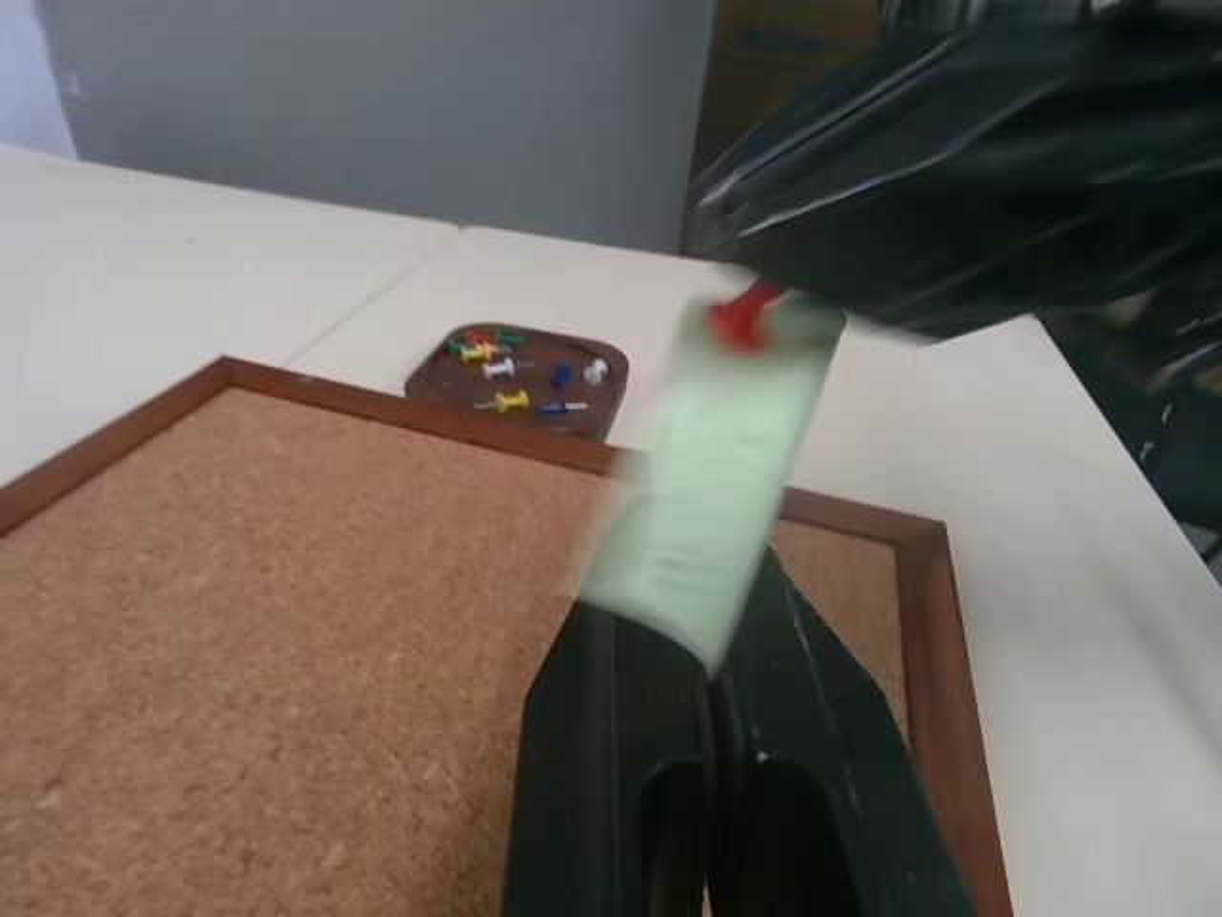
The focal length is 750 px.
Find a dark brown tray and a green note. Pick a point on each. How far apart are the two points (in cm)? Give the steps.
Dark brown tray: pixel (443, 381), depth ≈ 32.2 cm
Green note: pixel (676, 562), depth ≈ 7.1 cm
Offset across the image ≈ 9.0 cm
Depth offset = 32.2 − 7.1 = 25.1 cm
Total distance = √(offset across the image² + depth offset²) = √(9.0² + 25.1²) = 26.7 cm
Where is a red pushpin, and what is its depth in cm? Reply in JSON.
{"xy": [732, 319], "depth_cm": 7.8}
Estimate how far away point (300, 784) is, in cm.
16.1
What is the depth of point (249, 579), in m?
0.210
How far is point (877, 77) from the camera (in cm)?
7.3
